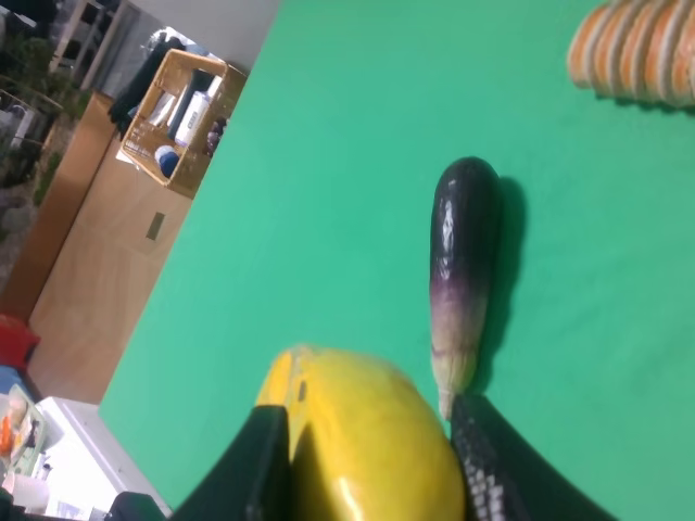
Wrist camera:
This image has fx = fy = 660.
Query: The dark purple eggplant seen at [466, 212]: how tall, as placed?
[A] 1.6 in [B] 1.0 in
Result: A
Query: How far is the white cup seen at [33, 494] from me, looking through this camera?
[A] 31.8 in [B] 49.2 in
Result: B
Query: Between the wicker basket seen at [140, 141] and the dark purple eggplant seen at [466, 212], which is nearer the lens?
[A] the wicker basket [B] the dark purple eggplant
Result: B
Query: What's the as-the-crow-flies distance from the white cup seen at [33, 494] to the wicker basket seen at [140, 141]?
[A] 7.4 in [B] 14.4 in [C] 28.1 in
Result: C
